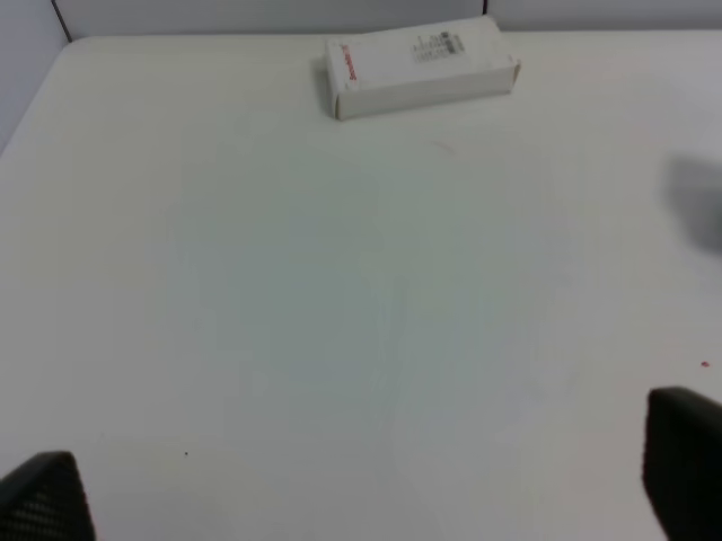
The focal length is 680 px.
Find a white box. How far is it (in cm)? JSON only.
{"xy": [420, 65], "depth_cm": 58.1}
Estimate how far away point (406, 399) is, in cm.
40.6
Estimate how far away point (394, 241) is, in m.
0.491
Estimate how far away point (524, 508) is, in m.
0.362
